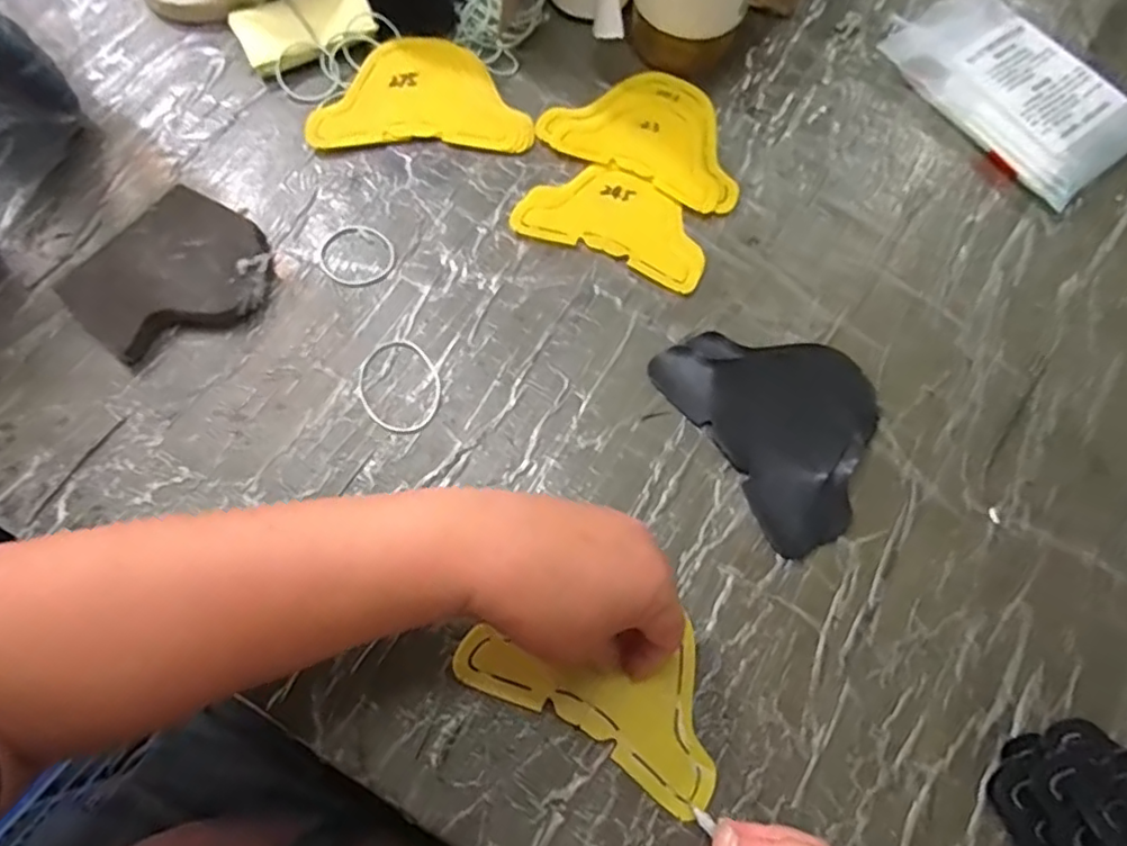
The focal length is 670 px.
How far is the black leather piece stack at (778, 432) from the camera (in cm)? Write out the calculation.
Endpoints: (696, 334), (842, 535)
Actual size ≈ 15.1 cm
Size in pixels = √((842 - 696)² + (535 - 334)²) = 248 px
Distance from the camera = focal length · actual size / size in pixels = 670 · 15.1 / 248 = 40.8 cm
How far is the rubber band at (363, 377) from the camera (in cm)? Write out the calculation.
Endpoints: (398, 338), (398, 435)
Actual size ≈ 5.8 cm
Size in pixels = 435 - 338 = 97 px
Distance from the camera = focal length · actual size / size in pixels = 670 · 5.8 / 97 = 40.1 cm
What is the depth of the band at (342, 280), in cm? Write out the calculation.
Endpoints: (317, 257), (396, 257)
Actual size ≈ 5.1 cm
Size in pixels = 396 - 317 = 79 px
Distance from the camera = focal length · actual size / size in pixels = 670 · 5.1 / 79 = 43.3 cm
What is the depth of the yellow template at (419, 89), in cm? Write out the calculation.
Endpoints: (306, 119), (533, 122)
Actual size ≈ 16.1 cm
Size in pixels = √((533 - 306)² + (122 - 119)²) = 227 px
Distance from the camera = focal length · actual size / size in pixels = 670 · 16.1 / 227 = 47.5 cm
